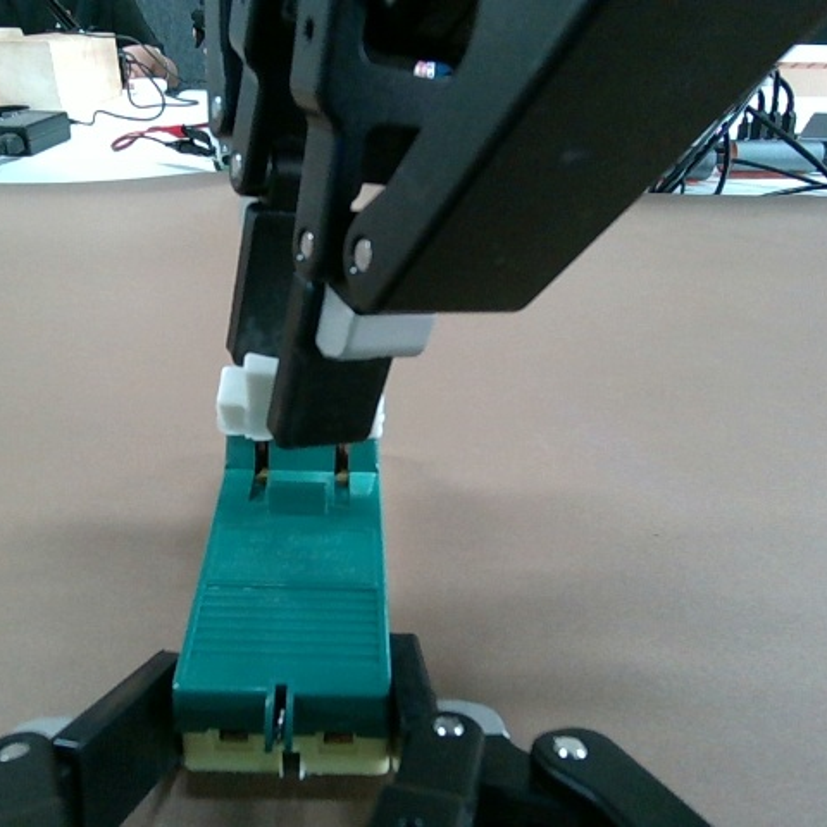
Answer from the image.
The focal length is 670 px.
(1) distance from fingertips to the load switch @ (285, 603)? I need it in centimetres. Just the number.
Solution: 3.4
